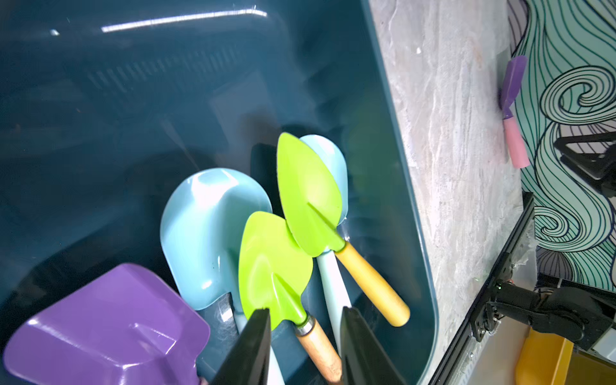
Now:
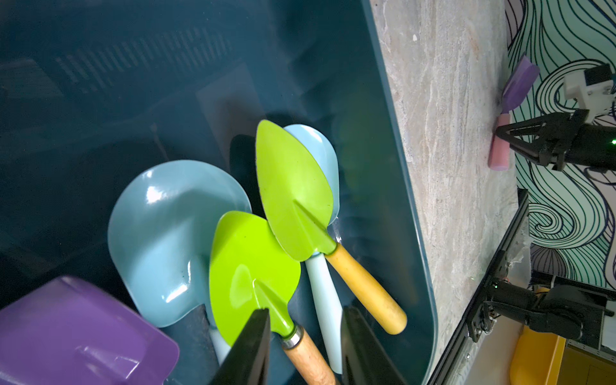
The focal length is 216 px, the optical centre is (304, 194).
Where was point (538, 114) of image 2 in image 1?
[543, 118]
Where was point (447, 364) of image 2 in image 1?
[451, 362]
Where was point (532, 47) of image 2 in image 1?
[536, 53]
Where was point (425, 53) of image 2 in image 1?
[429, 64]
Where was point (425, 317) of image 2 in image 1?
[427, 311]
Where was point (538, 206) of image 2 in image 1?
[543, 209]
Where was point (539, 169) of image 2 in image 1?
[544, 173]
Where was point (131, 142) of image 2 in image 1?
[172, 152]
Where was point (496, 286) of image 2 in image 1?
[499, 287]
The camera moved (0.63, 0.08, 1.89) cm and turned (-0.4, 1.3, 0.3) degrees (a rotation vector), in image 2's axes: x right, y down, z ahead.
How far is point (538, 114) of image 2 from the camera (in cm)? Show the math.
In image 1: (543, 118)
Lens distortion: small
Corrected for the turn = (543, 118) rotated by (0.4, -1.3, -0.3) degrees = (533, 117)
Shift in x = 533 - 538 = -5 px, too small to triangulate
Depth by eye: about 49.1 cm
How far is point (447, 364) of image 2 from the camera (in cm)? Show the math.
In image 1: (451, 362)
Lens distortion: small, but non-square pixels can throw off triangulation
Depth by eye: about 37.4 cm
